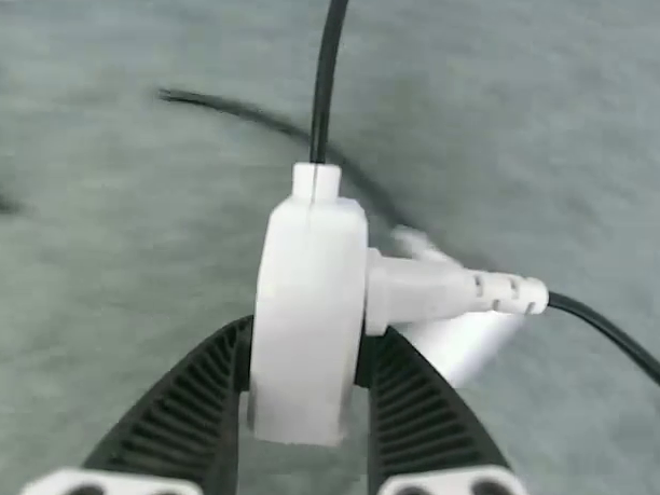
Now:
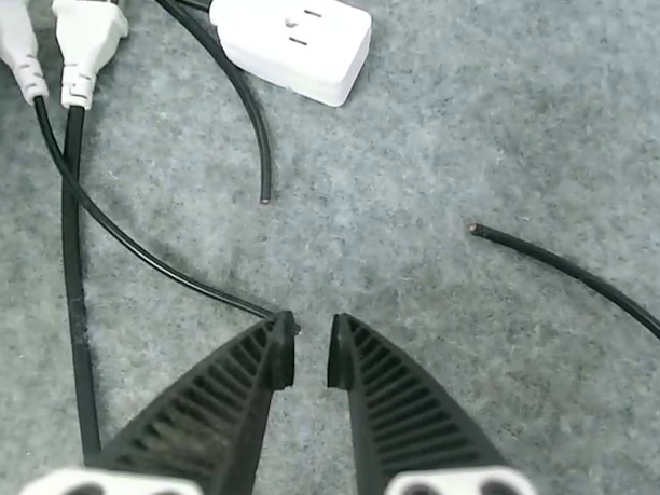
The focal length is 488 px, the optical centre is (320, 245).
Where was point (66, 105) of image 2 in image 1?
out of view
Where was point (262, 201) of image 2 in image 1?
out of view
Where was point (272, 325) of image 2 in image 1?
on the gripper
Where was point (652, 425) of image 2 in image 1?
hidden
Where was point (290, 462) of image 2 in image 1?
[24, 324]
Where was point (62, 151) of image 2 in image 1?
out of view
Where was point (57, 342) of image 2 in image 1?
out of view
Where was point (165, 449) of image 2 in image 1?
on the gripper
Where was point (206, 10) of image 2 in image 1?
out of view
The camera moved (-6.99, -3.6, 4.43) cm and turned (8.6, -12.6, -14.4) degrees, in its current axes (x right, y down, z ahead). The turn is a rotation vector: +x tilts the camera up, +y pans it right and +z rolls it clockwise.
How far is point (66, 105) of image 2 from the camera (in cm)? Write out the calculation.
Same point in image 1: out of view, so can't triangulate
Estimated depth ≈ 17.5 cm
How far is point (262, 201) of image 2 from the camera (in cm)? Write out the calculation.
Same point in image 1: out of view, so can't triangulate
Estimated depth ≈ 17.7 cm
